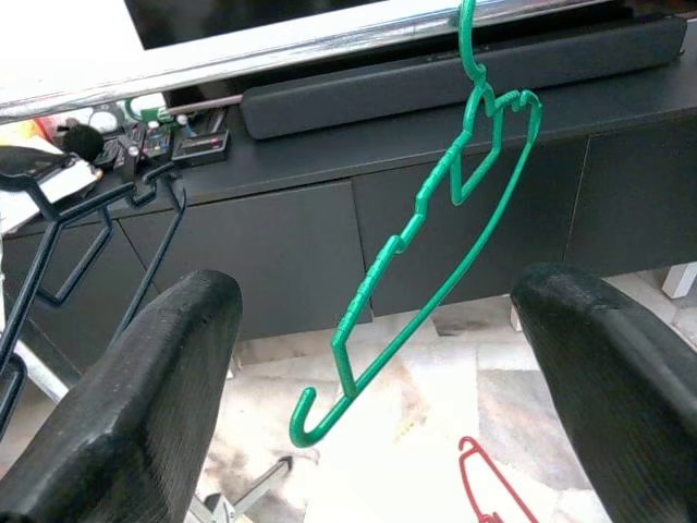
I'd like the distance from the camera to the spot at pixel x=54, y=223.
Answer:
284 millimeters
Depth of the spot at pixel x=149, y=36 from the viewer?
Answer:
755 millimeters
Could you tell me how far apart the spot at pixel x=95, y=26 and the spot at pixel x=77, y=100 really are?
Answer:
794 millimeters
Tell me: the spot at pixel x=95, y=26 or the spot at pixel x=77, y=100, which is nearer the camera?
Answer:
the spot at pixel x=77, y=100
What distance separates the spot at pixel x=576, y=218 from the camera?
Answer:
745 millimeters
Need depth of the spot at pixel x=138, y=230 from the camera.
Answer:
684 millimeters
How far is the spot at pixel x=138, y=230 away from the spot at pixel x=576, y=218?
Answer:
706 millimeters
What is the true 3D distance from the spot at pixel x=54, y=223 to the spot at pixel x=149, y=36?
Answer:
611 millimeters
